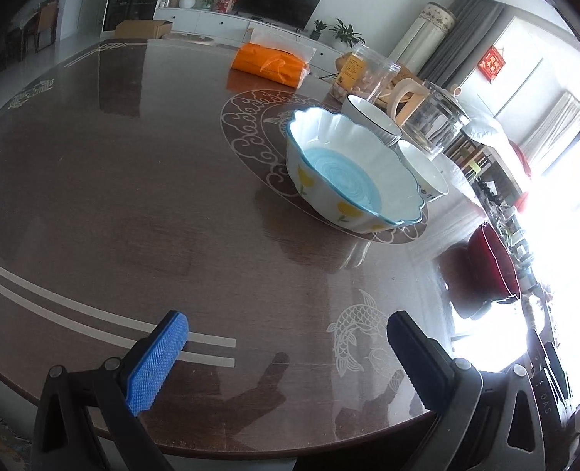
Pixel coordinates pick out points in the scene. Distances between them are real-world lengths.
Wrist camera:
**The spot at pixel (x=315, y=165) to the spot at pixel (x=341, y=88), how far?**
Straight line: 323 mm.

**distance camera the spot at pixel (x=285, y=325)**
The spot at pixel (x=285, y=325) sits about 160 mm away.

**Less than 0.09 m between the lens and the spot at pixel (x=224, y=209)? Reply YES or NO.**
NO

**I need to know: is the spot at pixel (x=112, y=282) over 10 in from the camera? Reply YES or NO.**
NO

